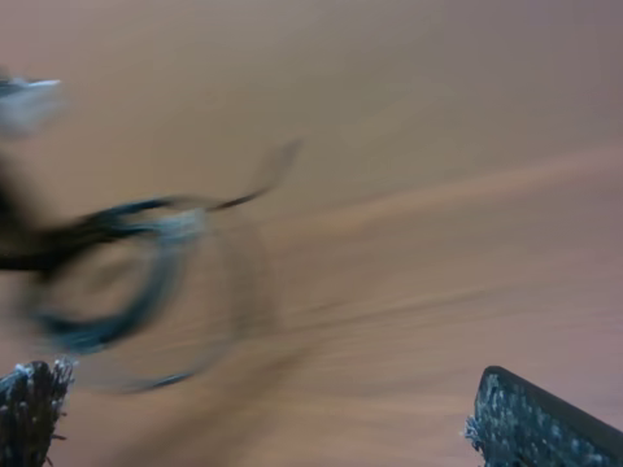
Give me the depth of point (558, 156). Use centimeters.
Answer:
The depth is 54.5 cm.
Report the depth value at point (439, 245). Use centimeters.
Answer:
Around 47.5 cm.
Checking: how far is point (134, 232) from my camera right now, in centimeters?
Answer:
Depth: 30.4 cm.
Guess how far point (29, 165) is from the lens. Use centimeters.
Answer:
Roughly 91.3 cm.
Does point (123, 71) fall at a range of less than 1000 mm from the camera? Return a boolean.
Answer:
True
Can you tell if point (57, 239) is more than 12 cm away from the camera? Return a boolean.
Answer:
True
